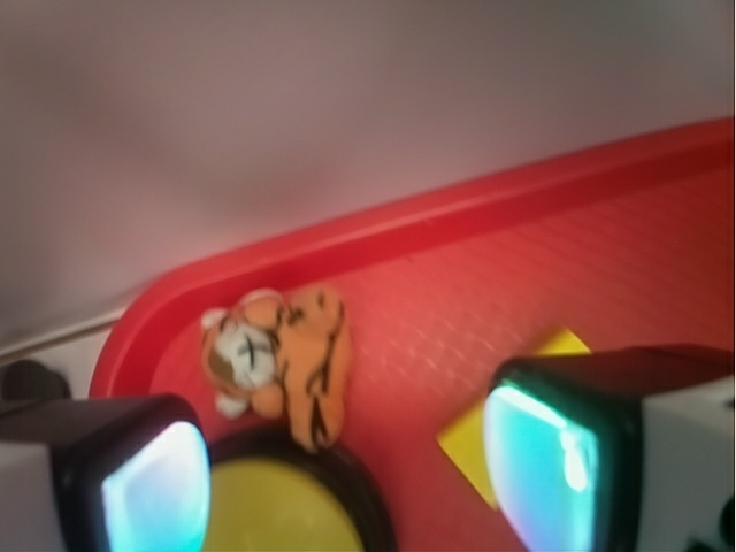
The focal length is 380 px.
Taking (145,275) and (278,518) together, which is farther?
(145,275)

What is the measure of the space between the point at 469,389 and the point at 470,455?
0.024 metres

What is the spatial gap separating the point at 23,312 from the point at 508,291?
22.7 cm

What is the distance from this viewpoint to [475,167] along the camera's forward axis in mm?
157

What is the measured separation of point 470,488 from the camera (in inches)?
5.34

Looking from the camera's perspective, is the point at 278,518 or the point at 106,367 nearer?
the point at 278,518

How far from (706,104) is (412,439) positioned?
19.3 centimetres

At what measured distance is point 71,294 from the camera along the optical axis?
0.573 feet

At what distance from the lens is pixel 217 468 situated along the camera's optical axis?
4.81 inches

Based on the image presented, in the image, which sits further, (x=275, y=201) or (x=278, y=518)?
(x=275, y=201)

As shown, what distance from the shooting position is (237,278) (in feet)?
0.546

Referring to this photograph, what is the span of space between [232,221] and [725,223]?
0.218 meters

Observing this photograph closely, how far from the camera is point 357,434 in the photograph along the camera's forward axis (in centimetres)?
14.5

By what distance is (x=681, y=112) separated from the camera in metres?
0.150

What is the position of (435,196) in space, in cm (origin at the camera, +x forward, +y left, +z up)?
(16.3, -3.7, 3.7)

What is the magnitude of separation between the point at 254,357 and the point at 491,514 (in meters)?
0.103

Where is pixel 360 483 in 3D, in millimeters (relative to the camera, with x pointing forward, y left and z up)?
(129, -4, -70)

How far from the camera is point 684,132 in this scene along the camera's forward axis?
0.156 metres

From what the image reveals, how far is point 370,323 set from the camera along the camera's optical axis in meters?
0.158

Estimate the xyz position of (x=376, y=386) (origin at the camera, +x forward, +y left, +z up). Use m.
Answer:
(0.150, -0.011, -0.042)

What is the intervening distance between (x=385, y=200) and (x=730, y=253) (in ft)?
0.509
